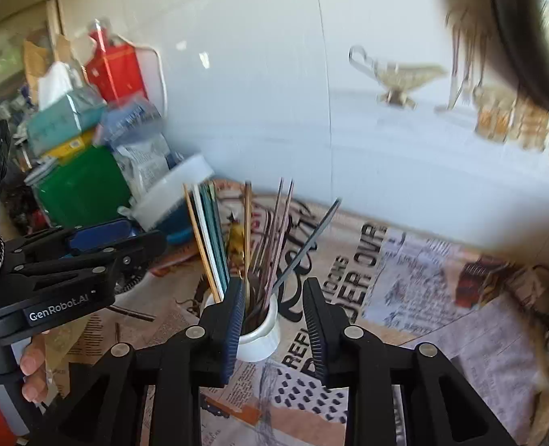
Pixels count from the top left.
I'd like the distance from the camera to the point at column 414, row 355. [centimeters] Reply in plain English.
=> The point at column 414, row 355 has a depth from the camera of 6.4cm.
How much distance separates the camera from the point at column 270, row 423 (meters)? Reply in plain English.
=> In camera coordinates, the point at column 270, row 423 has a depth of 0.240m.
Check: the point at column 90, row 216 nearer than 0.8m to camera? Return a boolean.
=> true
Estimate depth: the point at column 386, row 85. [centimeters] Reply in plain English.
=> From where the picture was taken, the point at column 386, row 85 is about 27.4cm away.
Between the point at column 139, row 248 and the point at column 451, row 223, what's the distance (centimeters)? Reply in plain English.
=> A straight line from the point at column 139, row 248 to the point at column 451, row 223 would be 43.6cm long.
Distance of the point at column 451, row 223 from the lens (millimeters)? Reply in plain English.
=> From the lens, the point at column 451, row 223 is about 345mm away.
